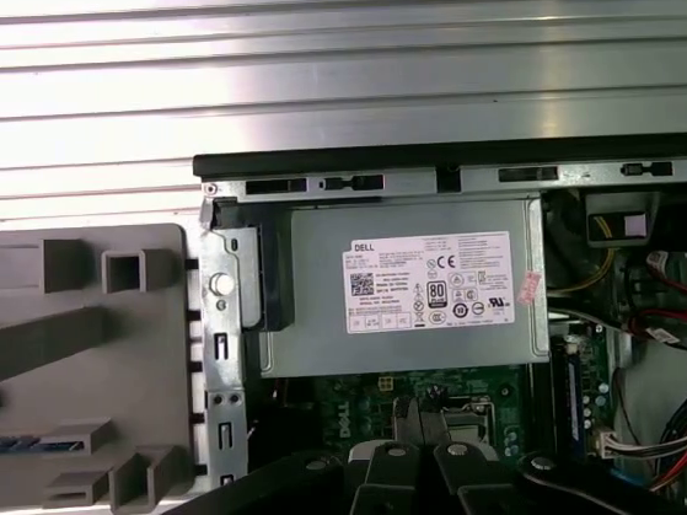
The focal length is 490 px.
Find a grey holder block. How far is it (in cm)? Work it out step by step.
Location: (145, 269)
Edge pixels: (102, 272), (178, 269)
Size in pixels = sqrt((178 - 102)^2 + (272 - 269)^2) = 76 px
True size: about 5.4 cm
Distance from the camera = focal length * true size / size in pixels = 490 * 5.4 / 76 = 34.8 cm
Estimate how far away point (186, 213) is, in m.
0.379
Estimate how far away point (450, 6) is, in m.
0.389
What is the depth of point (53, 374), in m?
0.367
